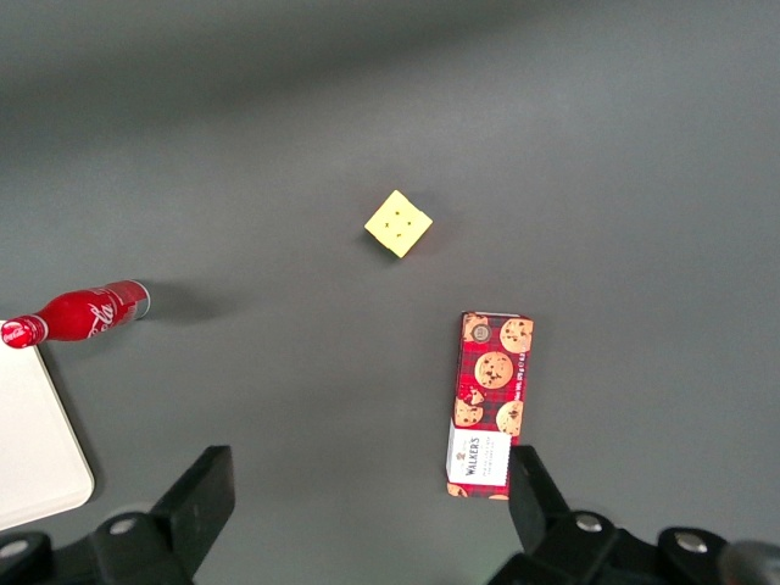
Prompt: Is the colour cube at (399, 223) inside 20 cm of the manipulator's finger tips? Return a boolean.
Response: False

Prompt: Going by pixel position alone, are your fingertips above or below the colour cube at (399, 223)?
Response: Below

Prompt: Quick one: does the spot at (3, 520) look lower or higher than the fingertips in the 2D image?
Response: Lower

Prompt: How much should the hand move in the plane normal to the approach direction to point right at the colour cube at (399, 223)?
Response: Right 1.2 cm, up 8.3 cm

